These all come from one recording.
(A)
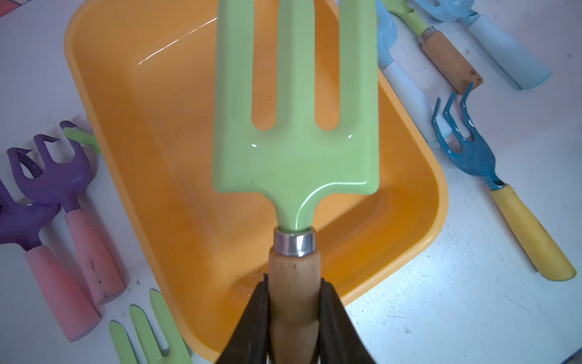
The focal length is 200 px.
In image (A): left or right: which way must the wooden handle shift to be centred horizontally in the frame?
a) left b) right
a)
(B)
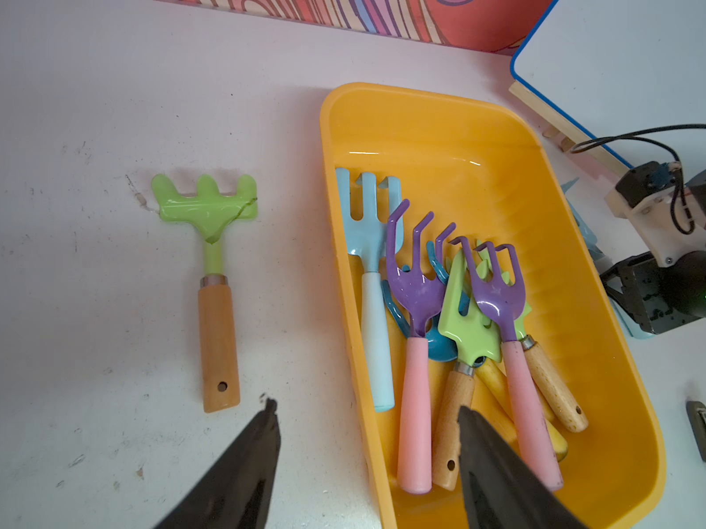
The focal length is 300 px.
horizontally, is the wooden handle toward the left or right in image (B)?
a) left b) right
a)
